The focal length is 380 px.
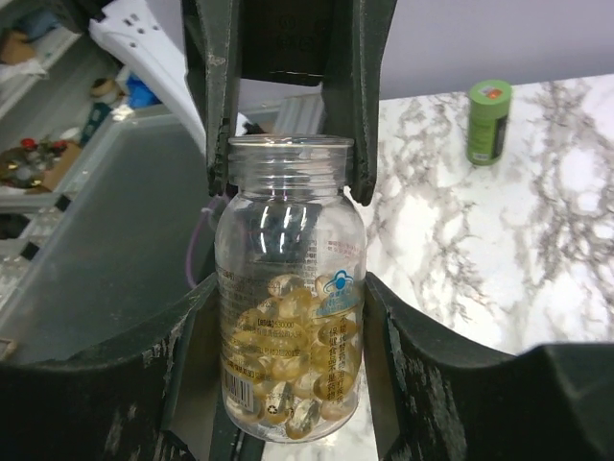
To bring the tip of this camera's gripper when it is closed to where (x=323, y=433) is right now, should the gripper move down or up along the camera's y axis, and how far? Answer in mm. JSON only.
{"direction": "down", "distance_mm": 45}

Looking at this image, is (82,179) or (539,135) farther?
(82,179)

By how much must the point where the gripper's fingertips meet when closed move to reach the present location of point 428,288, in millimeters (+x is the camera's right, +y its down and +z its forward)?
(149, 48, 305)

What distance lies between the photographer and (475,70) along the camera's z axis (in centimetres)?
64.1

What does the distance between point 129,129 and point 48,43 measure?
1.71 m

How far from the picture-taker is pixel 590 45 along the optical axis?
22.70 inches

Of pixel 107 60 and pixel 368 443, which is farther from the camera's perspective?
pixel 107 60

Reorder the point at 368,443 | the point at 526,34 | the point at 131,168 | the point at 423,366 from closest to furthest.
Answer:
the point at 423,366
the point at 368,443
the point at 526,34
the point at 131,168

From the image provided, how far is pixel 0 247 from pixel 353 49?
2.778ft

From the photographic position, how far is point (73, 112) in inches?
95.52

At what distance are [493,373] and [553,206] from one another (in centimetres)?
51.6

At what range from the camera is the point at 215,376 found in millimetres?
121

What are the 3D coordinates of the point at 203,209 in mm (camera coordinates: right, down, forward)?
(-180, -38, 640)

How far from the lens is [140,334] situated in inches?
3.46

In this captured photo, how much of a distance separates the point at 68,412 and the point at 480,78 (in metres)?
0.74

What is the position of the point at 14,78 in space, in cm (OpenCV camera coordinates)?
(-146.6, -76.7, 185.3)

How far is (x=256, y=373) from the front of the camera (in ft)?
0.37

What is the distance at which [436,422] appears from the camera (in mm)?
62

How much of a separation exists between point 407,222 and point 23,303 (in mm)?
649

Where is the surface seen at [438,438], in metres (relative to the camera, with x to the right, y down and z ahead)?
(0.023, 0.036, 0.065)

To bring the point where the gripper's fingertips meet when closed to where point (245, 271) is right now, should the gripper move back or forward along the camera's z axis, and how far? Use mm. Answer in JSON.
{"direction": "back", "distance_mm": 42}

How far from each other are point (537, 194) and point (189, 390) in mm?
518

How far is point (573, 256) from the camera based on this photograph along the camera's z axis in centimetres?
42.6

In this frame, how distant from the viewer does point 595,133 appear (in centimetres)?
51.4

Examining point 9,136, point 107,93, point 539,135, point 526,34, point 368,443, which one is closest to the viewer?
point 368,443

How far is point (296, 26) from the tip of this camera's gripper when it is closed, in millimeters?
106

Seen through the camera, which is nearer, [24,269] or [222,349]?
[222,349]
